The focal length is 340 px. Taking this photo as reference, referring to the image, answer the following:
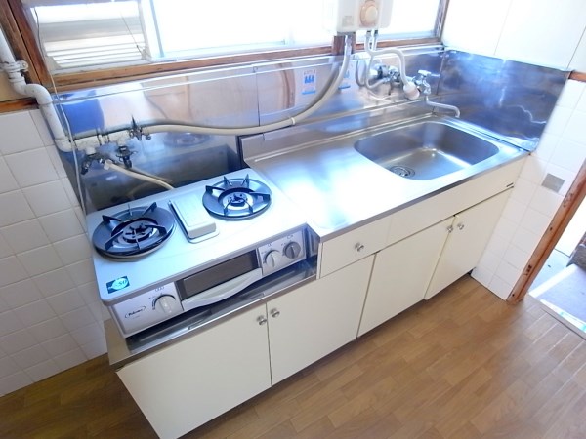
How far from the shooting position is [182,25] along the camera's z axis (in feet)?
3.76

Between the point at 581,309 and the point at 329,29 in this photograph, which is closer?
the point at 329,29

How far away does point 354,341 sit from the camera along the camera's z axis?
165 cm

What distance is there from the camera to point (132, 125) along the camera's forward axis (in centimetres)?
108

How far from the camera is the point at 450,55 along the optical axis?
1653 millimetres

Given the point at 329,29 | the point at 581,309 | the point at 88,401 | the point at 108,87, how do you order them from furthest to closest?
the point at 581,309 > the point at 88,401 > the point at 329,29 > the point at 108,87

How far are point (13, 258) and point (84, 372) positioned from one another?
68 cm

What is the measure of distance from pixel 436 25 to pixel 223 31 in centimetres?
108

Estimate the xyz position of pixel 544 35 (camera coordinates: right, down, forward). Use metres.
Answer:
(0.98, -0.72, 1.32)

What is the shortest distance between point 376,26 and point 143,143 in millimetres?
915

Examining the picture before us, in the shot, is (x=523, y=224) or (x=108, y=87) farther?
(x=523, y=224)

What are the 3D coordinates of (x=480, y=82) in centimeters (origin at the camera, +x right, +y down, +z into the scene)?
(88, -65, 160)

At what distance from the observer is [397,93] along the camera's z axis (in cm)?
161

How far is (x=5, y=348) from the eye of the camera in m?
1.31

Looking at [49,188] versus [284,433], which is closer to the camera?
[49,188]

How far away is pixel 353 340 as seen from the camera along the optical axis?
1.61 metres

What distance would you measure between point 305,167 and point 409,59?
0.75 m

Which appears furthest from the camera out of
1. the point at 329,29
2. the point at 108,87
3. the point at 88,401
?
the point at 88,401

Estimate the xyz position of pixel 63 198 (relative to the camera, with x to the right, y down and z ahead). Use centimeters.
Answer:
(-75, -7, 111)

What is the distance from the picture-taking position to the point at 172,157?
1228 millimetres

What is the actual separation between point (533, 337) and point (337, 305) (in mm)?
1142

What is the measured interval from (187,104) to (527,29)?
1371mm

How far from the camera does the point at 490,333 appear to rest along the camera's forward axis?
1702mm
